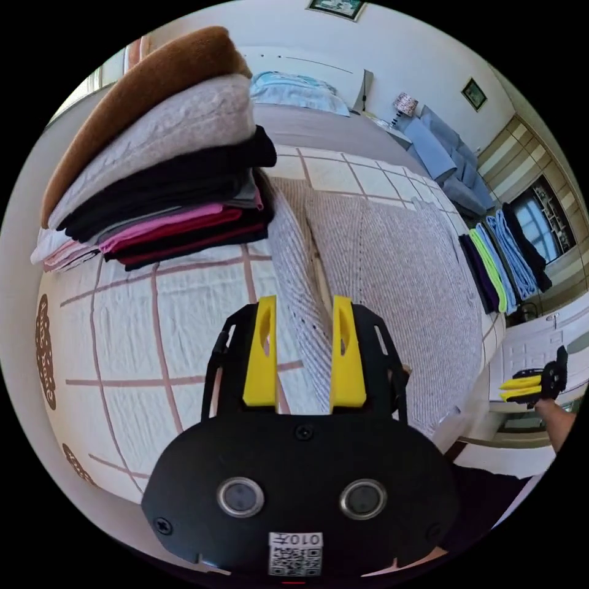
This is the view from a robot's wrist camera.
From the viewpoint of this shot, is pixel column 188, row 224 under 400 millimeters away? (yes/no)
yes
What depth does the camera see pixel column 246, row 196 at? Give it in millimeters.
242 millimeters
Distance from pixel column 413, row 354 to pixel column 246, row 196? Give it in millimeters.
477 millimeters
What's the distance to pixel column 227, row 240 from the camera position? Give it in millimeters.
320 millimeters
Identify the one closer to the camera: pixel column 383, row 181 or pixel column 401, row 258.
pixel column 401, row 258
